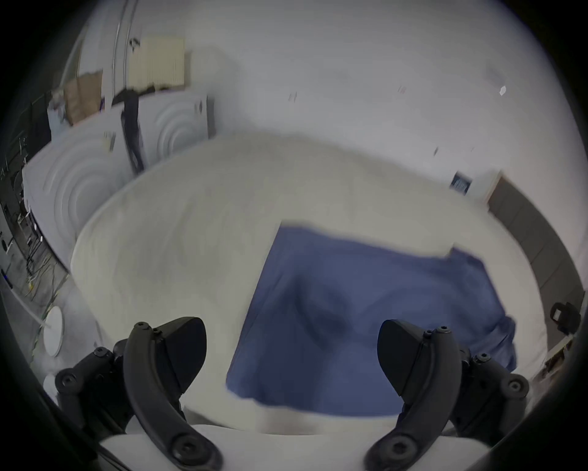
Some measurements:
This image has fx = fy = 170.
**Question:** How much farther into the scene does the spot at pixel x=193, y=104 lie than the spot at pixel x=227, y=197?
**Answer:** By about 33.4 centimetres.

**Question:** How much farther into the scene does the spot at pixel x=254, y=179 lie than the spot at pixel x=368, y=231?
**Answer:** By about 11.5 centimetres.

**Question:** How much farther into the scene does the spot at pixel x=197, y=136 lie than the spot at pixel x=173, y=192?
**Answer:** By about 50.7 centimetres.

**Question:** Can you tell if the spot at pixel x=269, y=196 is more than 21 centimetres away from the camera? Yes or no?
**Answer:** yes

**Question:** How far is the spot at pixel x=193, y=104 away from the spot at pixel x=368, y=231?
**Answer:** About 121.9 centimetres.

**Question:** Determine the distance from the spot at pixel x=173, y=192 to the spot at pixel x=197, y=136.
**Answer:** Roughly 80.5 centimetres in a straight line.

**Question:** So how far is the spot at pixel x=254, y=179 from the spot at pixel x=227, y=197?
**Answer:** I'd say 12.0 centimetres.

